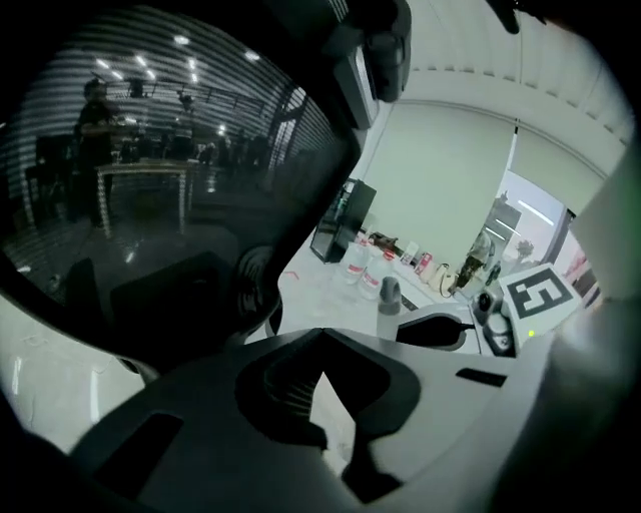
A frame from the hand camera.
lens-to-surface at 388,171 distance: 1.96 meters
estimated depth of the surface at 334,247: 1.89 meters
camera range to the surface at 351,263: 1.63 meters
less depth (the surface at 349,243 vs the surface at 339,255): the surface at 349,243
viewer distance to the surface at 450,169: 1.35 meters
